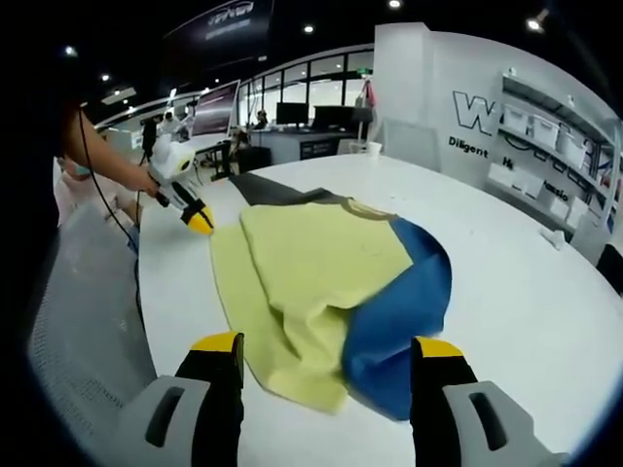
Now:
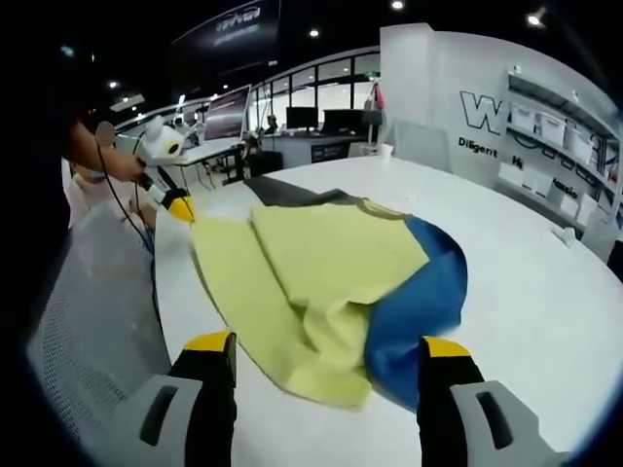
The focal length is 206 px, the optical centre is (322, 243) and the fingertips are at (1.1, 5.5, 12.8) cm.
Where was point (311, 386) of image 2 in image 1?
[290, 389]
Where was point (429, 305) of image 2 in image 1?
[411, 310]
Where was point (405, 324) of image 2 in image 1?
[385, 329]
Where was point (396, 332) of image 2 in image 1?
[375, 337]
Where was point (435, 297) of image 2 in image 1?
[417, 301]
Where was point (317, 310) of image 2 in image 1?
[296, 315]
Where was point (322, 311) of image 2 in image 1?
[302, 316]
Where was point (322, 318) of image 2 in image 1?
[302, 322]
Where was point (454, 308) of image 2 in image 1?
[436, 313]
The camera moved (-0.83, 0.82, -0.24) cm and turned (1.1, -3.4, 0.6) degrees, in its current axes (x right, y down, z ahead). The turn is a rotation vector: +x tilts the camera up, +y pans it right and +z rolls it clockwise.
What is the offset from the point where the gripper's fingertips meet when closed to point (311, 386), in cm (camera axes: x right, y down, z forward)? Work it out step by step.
In image 1: (290, 389)
Lens distortion: too large to triangulate
Depth ≈ 14.6 cm
Right of the camera ≈ -0.9 cm
Down from the camera ≈ 12.2 cm
From the fingertips = (right, down, depth) - fingertips = (-0.9, 12.2, 14.6) - (1.1, 5.5, 12.8) = (-2.0, 6.7, 1.8) cm
Would the fingertips close on that exact spot? no
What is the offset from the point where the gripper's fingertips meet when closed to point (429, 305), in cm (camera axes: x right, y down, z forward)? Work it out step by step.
In image 1: (411, 310)
Lens distortion: too large to triangulate
Depth ≈ 20.4 cm
Right of the camera ≈ 12.1 cm
Down from the camera ≈ 7.1 cm
From the fingertips = (right, down, depth) - fingertips = (12.1, 7.1, 20.4) - (1.1, 5.5, 12.8) = (11.0, 1.6, 7.6) cm
Would the fingertips close on that exact spot? no
